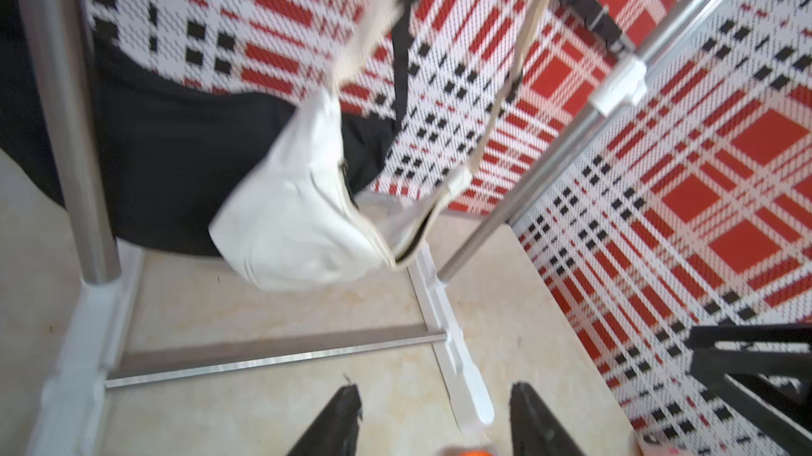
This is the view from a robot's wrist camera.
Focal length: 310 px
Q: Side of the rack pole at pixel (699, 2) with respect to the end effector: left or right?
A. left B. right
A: B
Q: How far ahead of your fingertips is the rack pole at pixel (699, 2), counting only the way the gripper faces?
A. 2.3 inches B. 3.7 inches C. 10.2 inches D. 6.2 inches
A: C
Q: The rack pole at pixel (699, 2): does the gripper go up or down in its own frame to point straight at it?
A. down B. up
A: B
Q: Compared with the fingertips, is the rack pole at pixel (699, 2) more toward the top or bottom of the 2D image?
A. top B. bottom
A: A
